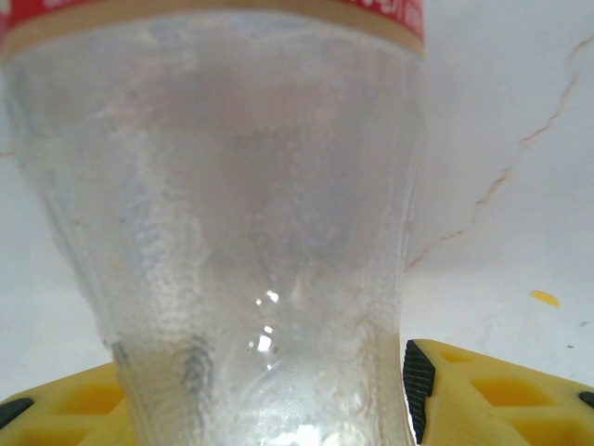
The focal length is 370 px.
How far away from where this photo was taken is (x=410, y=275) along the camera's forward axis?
0.445ft

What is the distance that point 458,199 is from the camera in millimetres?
135

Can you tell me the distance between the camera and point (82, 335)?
132 mm

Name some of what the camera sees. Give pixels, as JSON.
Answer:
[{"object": "clear plastic bottle", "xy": [232, 204]}]

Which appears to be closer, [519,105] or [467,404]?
[467,404]

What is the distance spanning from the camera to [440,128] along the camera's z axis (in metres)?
0.133

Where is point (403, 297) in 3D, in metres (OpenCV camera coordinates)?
(0.039, 0.028, 0.136)

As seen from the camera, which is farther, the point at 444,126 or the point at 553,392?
the point at 444,126

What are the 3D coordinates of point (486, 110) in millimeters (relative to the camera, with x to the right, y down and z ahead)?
(70, -41, 134)

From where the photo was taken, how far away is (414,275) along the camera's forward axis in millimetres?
136

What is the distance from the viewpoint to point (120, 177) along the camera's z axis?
0.110 m

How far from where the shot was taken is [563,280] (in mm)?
138

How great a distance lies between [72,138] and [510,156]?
0.498 ft

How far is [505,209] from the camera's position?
0.446 feet

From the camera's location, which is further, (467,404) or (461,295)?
(461,295)

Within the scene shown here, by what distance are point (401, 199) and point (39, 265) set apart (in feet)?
0.436

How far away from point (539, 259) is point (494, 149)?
46mm

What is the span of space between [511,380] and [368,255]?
0.060 meters
